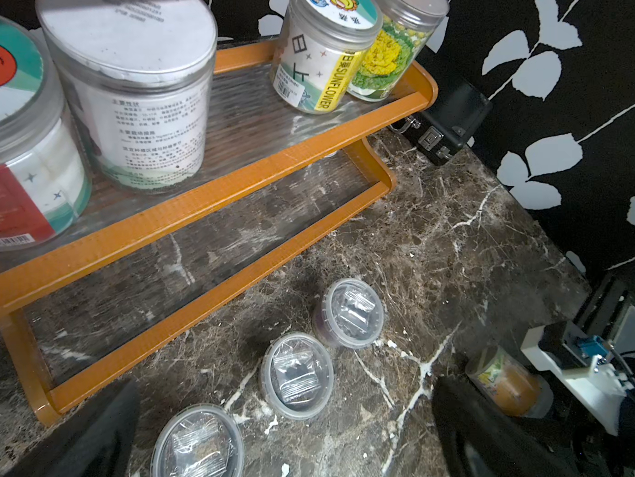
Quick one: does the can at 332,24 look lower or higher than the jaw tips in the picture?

higher

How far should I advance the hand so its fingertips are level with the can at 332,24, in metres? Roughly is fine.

0.22 metres

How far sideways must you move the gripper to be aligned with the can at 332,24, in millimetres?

36 millimetres right

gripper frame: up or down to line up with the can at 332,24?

up

